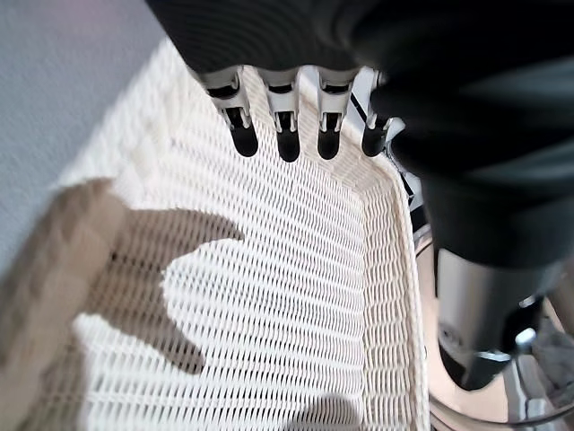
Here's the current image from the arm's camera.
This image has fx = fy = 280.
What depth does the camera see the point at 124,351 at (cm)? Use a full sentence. Looking through the camera, the point at 124,351 is about 17.3 cm away.
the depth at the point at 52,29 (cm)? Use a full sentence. The point at 52,29 lies at roughly 20.2 cm from the camera.
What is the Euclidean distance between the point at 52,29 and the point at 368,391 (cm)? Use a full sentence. The distance of the point at 52,29 from the point at 368,391 is about 41.0 cm.
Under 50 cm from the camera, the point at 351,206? yes
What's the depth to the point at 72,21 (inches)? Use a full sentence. The point at 72,21 appears at a camera distance of 8.4 in.
